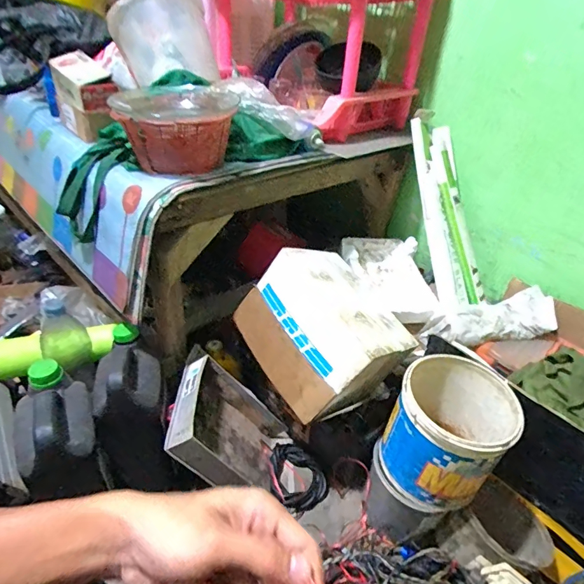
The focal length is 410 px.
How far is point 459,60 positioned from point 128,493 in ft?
3.36

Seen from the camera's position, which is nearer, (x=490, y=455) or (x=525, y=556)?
(x=490, y=455)

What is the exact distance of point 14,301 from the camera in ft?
4.12

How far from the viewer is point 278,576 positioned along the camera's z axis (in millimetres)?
232

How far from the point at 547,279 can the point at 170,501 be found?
0.96 meters

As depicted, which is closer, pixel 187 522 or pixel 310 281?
pixel 187 522

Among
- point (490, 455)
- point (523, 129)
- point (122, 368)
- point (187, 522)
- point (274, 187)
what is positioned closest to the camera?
point (187, 522)

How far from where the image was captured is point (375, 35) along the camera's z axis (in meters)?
0.99

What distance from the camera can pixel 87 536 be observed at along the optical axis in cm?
25.8

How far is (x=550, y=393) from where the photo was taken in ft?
2.35

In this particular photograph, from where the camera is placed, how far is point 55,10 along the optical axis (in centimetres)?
80.8

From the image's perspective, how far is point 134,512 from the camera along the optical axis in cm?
25.7

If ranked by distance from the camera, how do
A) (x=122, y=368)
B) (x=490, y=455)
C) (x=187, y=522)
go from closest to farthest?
(x=187, y=522)
(x=490, y=455)
(x=122, y=368)

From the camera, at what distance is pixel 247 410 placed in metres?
0.86

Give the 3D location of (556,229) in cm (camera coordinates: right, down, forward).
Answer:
(57.6, -13.5, 88.8)

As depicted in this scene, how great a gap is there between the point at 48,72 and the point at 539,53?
3.282 feet

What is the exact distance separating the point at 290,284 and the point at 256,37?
73.2cm

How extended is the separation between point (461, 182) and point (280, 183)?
46.5 cm

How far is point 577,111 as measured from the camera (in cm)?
80.6

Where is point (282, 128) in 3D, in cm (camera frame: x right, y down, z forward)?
(-1.8, -31.1, 77.5)

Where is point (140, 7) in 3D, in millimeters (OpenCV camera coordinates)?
(-304, -569, 818)

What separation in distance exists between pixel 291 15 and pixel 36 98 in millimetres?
700

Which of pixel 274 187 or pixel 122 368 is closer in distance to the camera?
pixel 122 368
